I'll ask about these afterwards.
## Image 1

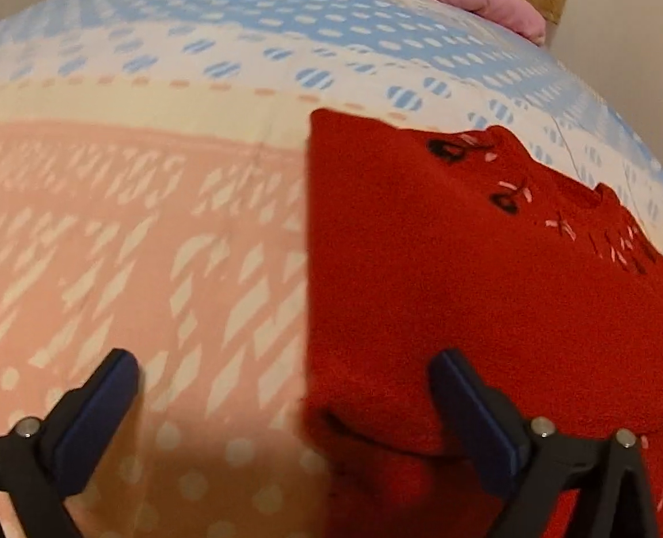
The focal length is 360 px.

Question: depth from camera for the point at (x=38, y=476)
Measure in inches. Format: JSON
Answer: {"value_in": 1.6}

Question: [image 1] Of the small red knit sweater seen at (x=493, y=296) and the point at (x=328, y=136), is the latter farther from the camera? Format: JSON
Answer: {"value": true}

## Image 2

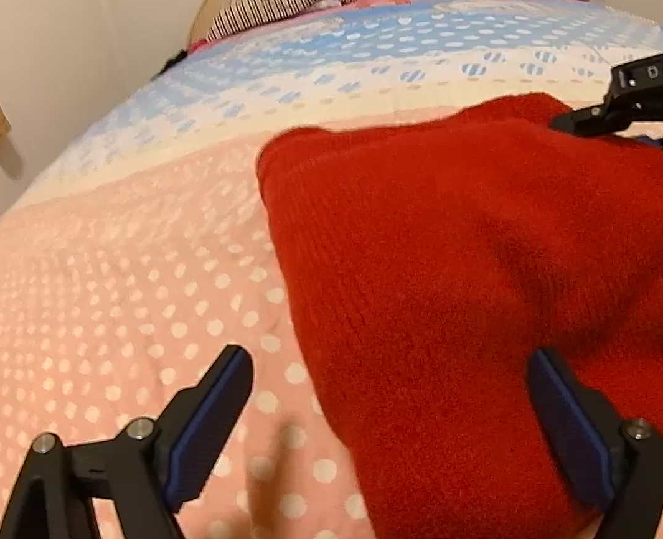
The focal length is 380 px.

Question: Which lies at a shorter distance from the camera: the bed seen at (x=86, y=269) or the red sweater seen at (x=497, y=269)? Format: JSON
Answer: {"value": "red sweater"}

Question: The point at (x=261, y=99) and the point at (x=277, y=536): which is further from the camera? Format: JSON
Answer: {"value": "point at (x=261, y=99)"}

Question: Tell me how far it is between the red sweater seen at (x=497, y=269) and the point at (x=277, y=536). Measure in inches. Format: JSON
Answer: {"value_in": 4.8}

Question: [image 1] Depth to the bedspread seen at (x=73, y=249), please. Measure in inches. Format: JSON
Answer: {"value_in": 4.9}

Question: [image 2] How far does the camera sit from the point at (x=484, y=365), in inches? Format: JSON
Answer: {"value_in": 3.9}

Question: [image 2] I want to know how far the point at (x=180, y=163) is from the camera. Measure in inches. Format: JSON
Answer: {"value_in": 14.7}

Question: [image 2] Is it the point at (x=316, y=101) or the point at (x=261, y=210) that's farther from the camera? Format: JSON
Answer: {"value": "point at (x=316, y=101)"}

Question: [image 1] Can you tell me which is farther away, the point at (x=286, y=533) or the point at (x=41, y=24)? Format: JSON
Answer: {"value": "point at (x=41, y=24)"}

